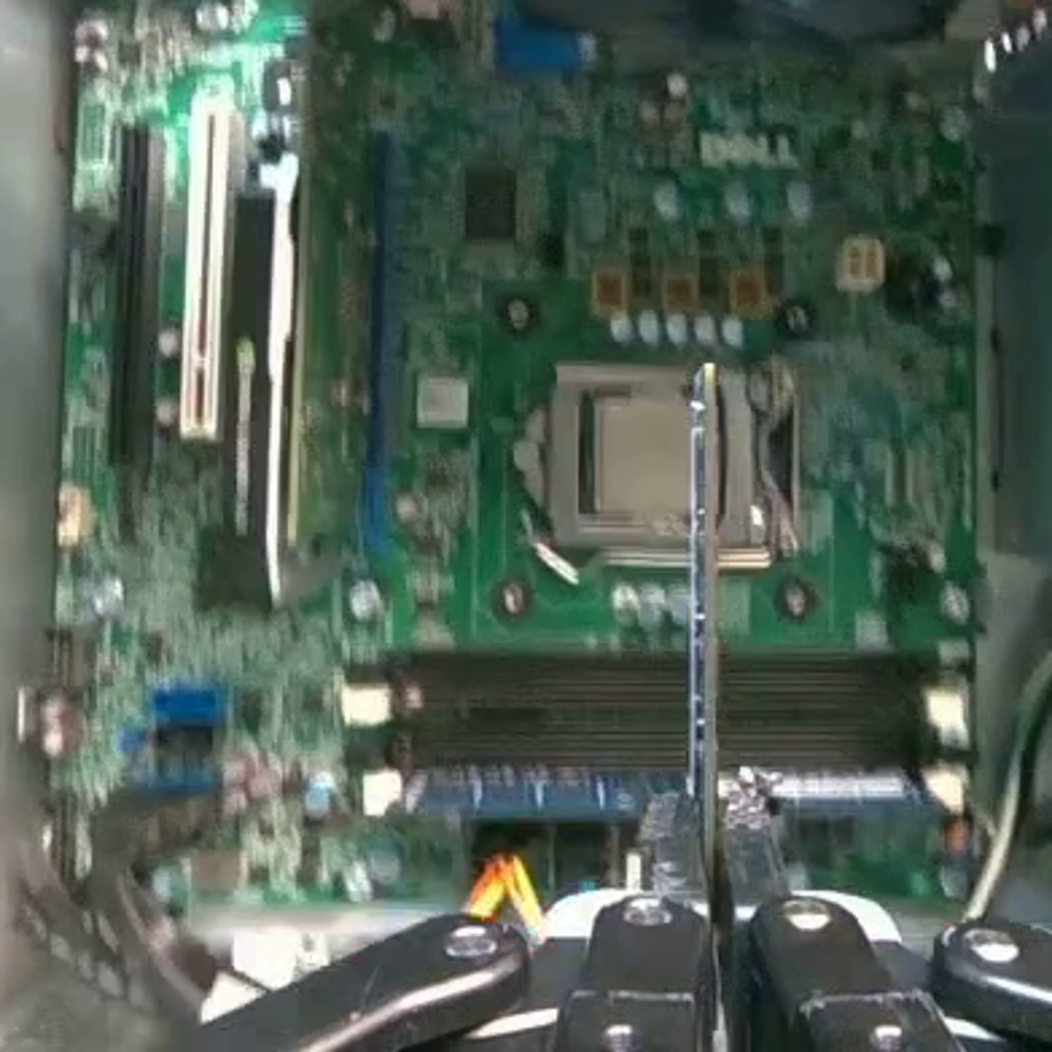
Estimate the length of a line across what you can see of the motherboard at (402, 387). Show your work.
Real size ≈ 24.3 cm
Edges: (65, 372), (976, 415)
Apparent size = √((976 - 65)² + (415 - 372)²) = 912 px
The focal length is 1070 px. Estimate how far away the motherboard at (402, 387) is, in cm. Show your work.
Depth = focal length × real size / apparent size = 1070 × 24.3 / 912 = 28.5 cm
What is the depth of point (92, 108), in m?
0.281
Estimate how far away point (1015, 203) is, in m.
0.289
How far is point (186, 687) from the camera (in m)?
0.273
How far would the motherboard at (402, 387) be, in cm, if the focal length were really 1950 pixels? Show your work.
Depth = focal length × real size / apparent size = 1950 × 24.3 / 912 = 52.0 cm
